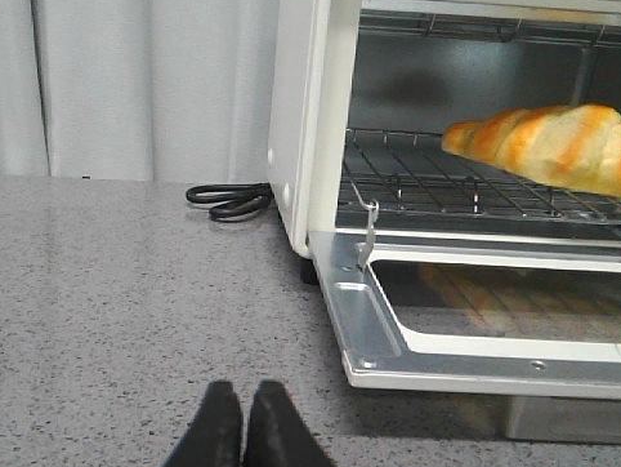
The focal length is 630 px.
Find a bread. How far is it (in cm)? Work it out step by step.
Position in the image: (577, 149)
Edge pixels: (548, 184), (561, 106)
Size in the image = sqrt((561 - 548)^2 + (184 - 106)^2) = 79 px
True size: about 5.3 cm
Depth = focal length * true size / size in the image = 630 * 5.3 / 79 = 42.3 cm
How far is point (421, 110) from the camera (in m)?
0.606
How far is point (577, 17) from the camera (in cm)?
37.8
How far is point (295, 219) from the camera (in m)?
0.405
